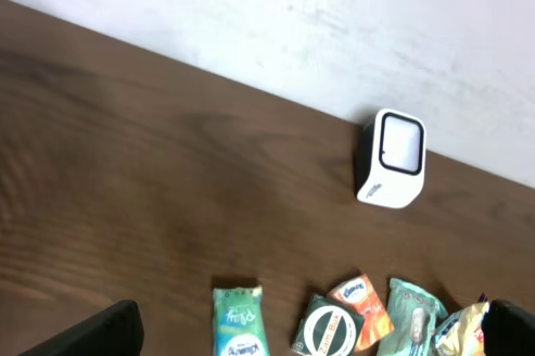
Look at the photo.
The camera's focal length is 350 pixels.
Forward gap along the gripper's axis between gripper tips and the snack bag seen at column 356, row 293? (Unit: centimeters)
25.0

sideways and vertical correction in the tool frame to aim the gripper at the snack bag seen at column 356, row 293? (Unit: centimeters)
right 5.4, down 21.2

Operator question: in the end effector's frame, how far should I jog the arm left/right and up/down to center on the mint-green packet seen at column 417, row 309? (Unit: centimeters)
right 12.9, down 23.7

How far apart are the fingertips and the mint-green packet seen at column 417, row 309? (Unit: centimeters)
36.7

